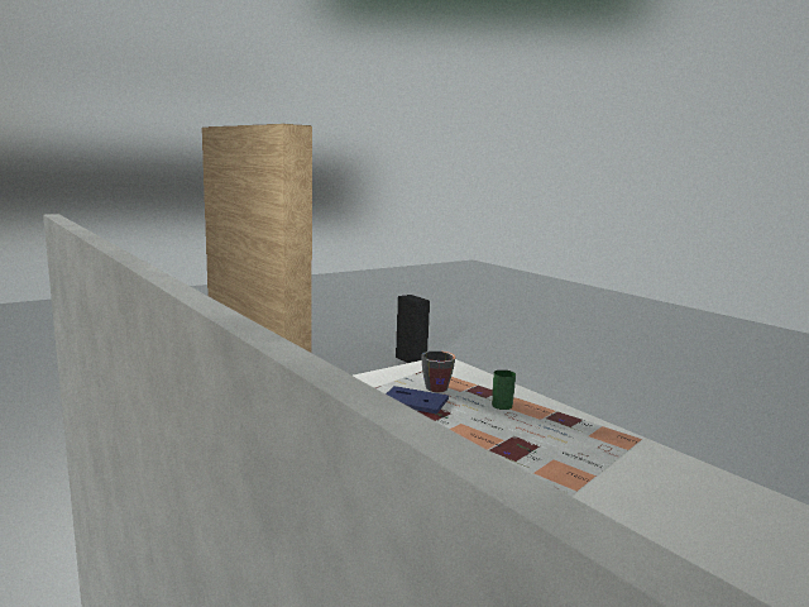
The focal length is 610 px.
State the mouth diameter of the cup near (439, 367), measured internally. ~2.2 in
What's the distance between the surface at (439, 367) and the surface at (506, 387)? ~5.1 in
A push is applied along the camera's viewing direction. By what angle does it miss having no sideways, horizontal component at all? ~77°
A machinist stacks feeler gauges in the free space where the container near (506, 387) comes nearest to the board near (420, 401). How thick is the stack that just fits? ~3.1 in
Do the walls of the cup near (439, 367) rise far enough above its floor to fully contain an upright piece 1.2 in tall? Yes
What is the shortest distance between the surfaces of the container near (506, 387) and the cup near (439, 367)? ~3.3 in
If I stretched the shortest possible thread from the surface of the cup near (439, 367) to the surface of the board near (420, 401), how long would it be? ~0.8 in
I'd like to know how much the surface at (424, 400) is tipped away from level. ~0°
